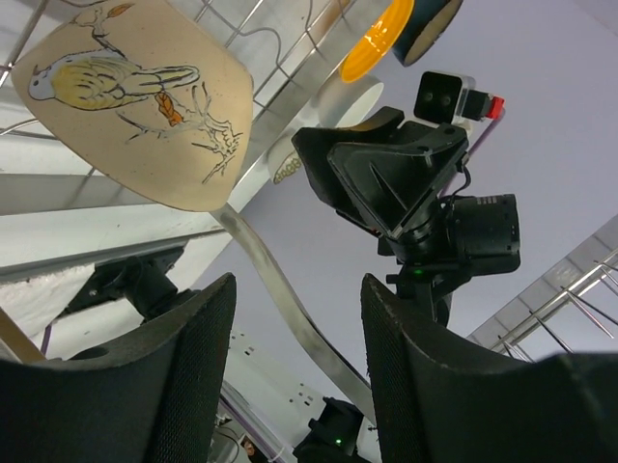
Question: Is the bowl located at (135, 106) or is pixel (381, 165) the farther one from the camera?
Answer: It would be pixel (381, 165).

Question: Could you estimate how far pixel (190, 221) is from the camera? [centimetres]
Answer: Roughly 60.8 cm from the viewpoint.

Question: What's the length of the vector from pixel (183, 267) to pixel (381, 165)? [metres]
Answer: That's roughly 0.586 m.

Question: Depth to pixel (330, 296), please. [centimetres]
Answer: It's about 80.2 cm away.

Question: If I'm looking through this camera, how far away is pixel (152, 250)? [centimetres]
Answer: 56.6 cm, roughly.

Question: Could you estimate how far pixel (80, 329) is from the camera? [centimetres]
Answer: 58.2 cm or so.

